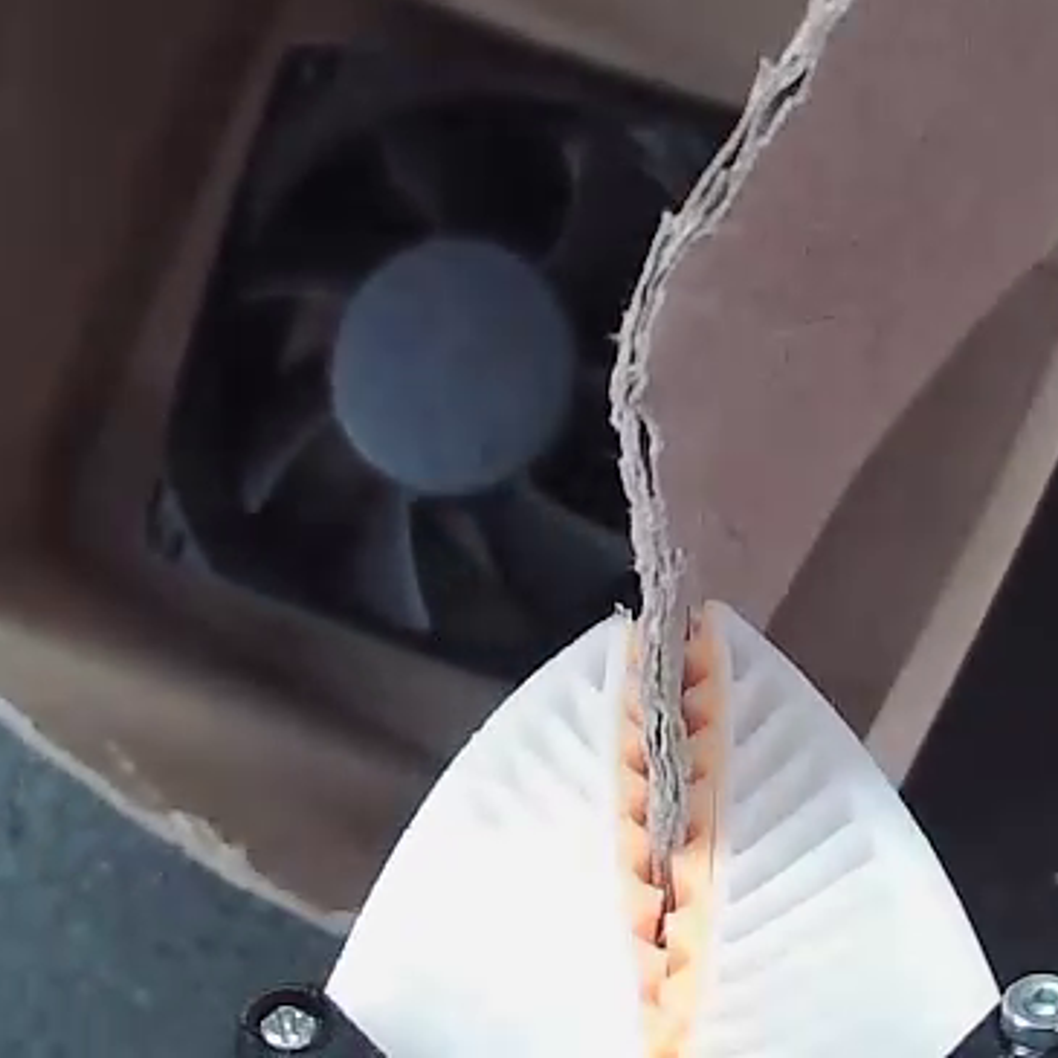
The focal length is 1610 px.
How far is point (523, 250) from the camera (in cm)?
24.8
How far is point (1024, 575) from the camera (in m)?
0.260
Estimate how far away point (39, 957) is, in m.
0.302
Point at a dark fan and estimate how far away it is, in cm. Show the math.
Location: (389, 442)
Endpoints: (380, 628), (484, 75)
Apparent size = sqrt((484 - 380)^2 + (628 - 75)^2) = 563 px
True size ≈ 9.1 cm
Distance = focal length * true size / apparent size = 1610 * 9.1 / 563 = 26.0 cm
